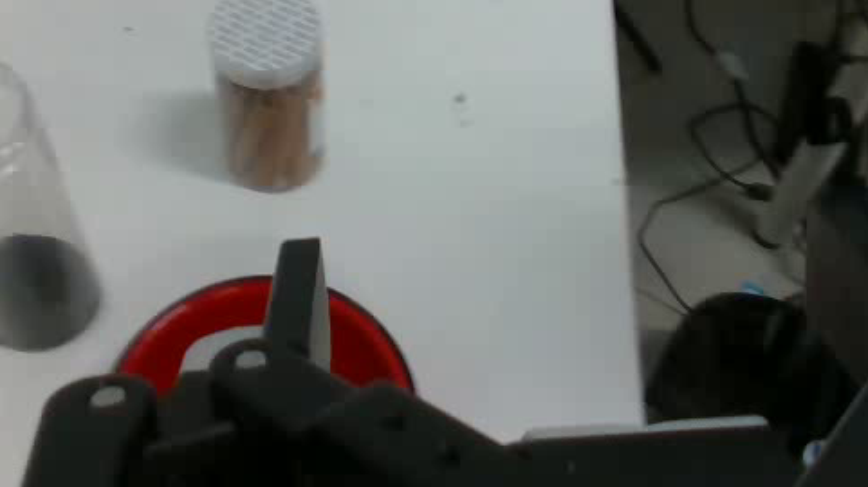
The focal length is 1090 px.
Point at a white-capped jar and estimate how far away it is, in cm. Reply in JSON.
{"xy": [266, 33], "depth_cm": 59.5}
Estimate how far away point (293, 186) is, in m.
0.674
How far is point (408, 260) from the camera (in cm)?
65.0
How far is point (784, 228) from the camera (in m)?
1.289
